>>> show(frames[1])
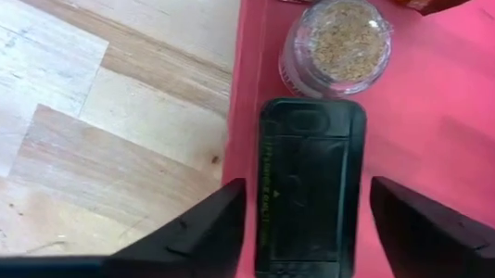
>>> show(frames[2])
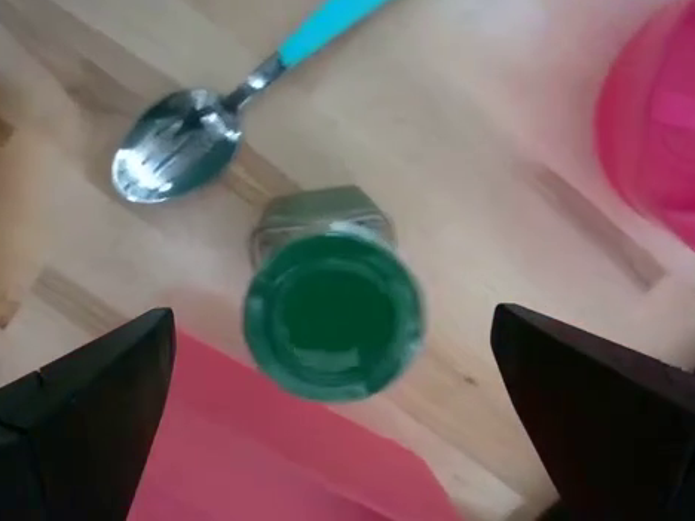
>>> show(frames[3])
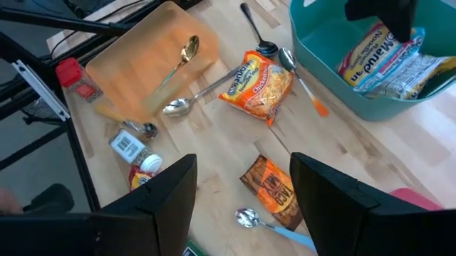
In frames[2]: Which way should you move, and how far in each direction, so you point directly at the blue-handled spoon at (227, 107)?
left: 1.6 inches, then up: 1.6 inches
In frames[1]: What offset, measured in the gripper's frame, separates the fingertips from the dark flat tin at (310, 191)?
left: 0.2 inches, then up: 0.5 inches, then back: 0.8 inches
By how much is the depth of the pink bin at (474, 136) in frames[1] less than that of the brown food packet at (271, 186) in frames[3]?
8.6 inches
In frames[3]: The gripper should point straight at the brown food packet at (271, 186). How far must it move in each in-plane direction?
right: 2.6 inches, then down: 7.1 inches
